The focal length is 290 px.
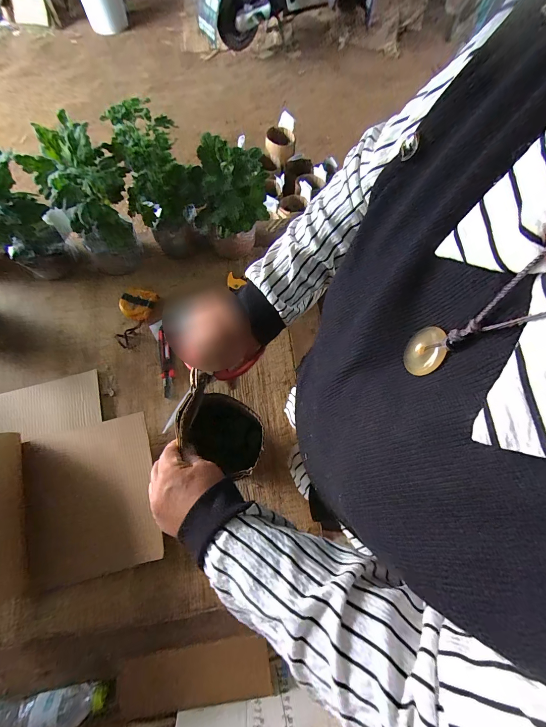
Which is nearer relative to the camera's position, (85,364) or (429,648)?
(429,648)

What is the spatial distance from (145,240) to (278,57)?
215.1 centimetres

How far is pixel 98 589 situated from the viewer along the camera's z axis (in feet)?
1.810

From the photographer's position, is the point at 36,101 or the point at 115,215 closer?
the point at 115,215

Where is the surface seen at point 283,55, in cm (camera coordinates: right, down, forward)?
(7.1, -210.2, 200.1)

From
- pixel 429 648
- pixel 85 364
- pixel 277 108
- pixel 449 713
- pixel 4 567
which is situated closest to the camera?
pixel 449 713

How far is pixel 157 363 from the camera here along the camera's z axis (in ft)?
2.298

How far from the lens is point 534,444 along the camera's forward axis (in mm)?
107

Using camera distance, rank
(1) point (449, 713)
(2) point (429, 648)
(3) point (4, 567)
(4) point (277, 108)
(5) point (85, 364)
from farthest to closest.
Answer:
(4) point (277, 108), (5) point (85, 364), (3) point (4, 567), (2) point (429, 648), (1) point (449, 713)

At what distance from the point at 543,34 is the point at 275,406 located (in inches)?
24.40

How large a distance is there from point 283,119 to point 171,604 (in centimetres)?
159.3

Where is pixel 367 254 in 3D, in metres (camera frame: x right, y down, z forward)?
(0.073, -0.084, 0.226)

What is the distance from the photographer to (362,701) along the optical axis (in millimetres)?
192

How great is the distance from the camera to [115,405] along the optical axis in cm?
66.7

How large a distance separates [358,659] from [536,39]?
0.374 metres

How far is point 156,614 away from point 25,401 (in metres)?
0.522

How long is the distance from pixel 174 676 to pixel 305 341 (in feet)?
2.429

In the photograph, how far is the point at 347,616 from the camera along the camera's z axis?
217mm

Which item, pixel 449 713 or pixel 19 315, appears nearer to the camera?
pixel 449 713

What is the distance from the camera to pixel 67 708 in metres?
0.503

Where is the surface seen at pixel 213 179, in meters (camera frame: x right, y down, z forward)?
(-0.116, -0.357, 0.569)

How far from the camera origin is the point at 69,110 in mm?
1656

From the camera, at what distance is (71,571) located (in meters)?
0.552
